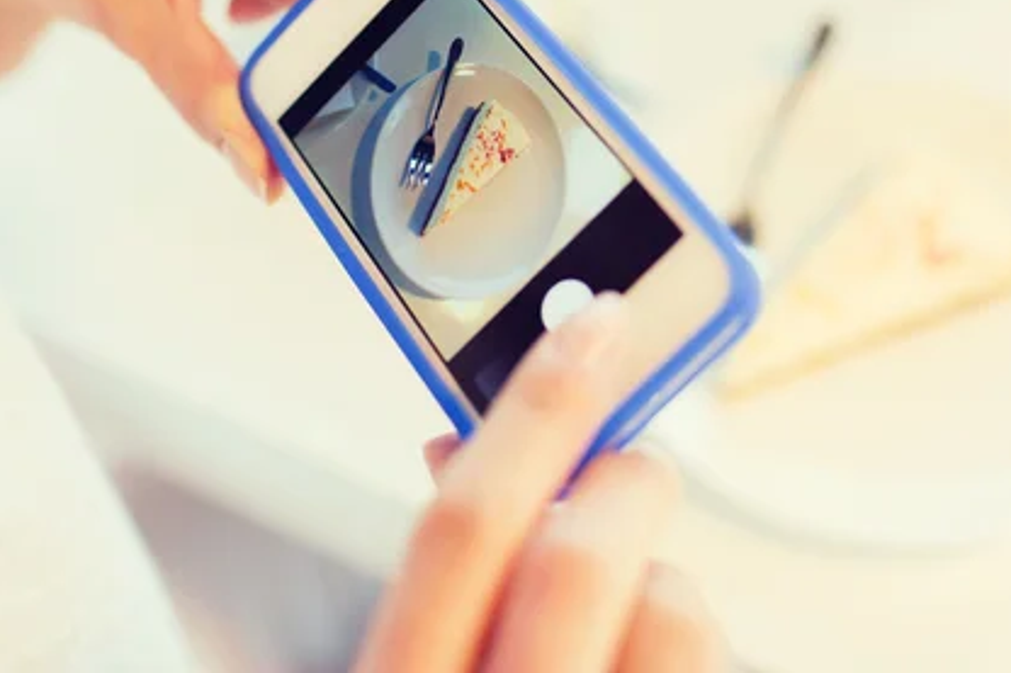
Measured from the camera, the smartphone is forty-five centimetres away.
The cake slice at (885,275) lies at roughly fifty-six centimetres from the camera.
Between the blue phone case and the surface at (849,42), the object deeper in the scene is the surface at (849,42).
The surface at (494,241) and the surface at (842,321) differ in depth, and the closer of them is the surface at (494,241).
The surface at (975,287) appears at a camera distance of fifty-five centimetres.
